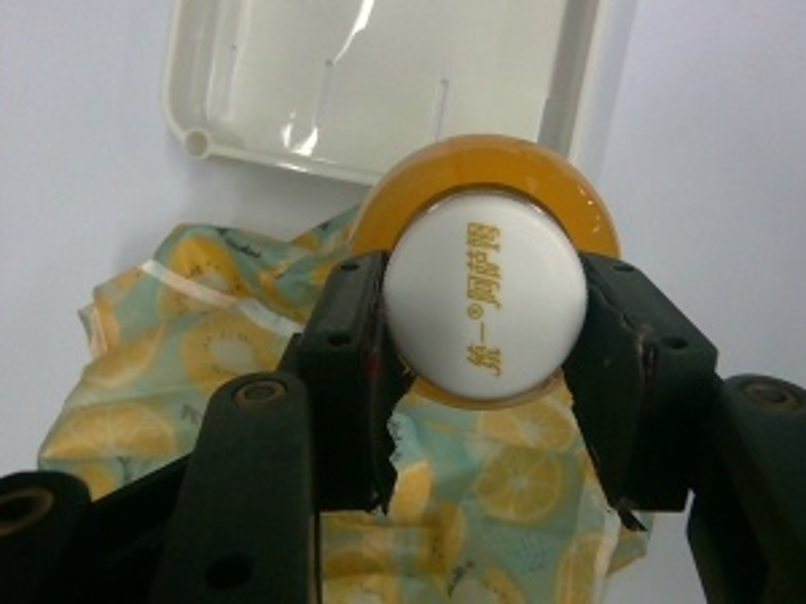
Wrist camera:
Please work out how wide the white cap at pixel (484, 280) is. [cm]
About 3 cm.
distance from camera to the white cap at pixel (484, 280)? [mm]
That's 90 mm.
